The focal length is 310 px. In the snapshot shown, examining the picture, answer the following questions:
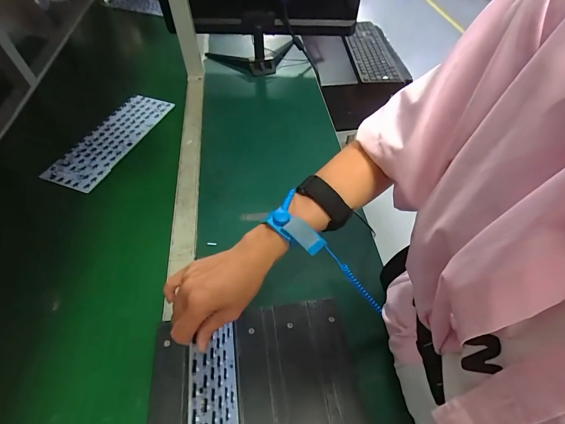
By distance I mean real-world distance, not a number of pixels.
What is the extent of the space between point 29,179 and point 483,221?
0.73 m

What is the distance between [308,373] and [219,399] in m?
0.12

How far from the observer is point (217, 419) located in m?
0.29

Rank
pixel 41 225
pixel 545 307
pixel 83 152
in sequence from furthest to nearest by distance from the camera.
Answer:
pixel 83 152 > pixel 41 225 > pixel 545 307

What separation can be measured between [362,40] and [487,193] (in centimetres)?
116.5

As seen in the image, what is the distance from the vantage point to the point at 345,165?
13.41 inches

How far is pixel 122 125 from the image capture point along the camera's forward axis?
722 millimetres

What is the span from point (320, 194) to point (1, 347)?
0.67 m

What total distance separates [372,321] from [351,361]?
0.06m

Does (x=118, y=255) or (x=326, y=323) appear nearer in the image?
(x=326, y=323)

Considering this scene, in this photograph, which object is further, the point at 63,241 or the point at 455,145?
the point at 63,241

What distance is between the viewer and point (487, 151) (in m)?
0.20

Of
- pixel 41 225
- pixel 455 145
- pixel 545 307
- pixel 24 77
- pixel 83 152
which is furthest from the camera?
pixel 24 77

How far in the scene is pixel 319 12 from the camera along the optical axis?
814mm

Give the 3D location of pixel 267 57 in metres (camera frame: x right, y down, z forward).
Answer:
(-0.044, -0.446, 0.887)

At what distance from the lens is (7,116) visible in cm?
88.7

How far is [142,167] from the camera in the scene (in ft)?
2.30

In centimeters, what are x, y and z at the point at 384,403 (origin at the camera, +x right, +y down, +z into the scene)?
(12.2, 22.8, 36.5)

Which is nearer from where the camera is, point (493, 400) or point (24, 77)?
point (493, 400)

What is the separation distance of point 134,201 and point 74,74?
53.0cm

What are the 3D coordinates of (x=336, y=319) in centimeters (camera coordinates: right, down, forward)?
(7.5, 14.9, 42.4)

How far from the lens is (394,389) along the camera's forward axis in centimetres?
37.3

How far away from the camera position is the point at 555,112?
0.534 feet
